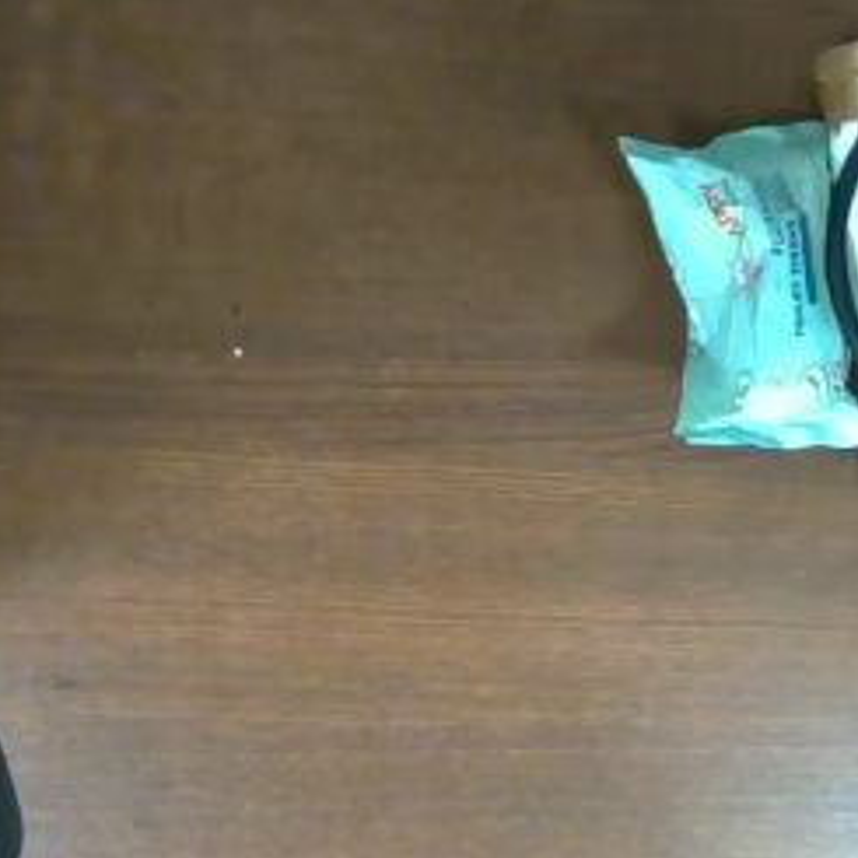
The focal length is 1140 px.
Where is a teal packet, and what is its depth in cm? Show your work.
Position in the image: (733, 194)
Endpoints: (723, 139), (773, 446)
Apparent size = √((773 - 723)² + (446 - 139)²) = 311 px
Actual size ≈ 11.2 cm
Distance from the camera = focal length · actual size / apparent size = 1140 · 11.2 / 311 = 41.1 cm
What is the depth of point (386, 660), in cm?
41.7
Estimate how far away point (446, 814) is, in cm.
41.8
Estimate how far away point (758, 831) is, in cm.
43.3
